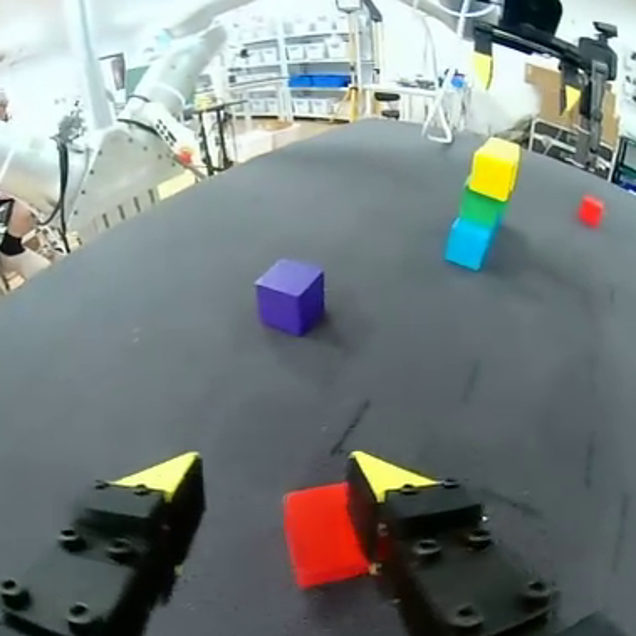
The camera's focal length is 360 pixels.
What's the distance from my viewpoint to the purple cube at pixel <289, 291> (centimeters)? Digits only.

18.9

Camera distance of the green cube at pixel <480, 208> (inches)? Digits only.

9.1

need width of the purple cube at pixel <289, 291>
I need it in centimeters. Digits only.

3.8

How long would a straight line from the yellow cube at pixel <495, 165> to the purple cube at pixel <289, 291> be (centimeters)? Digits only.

17.3

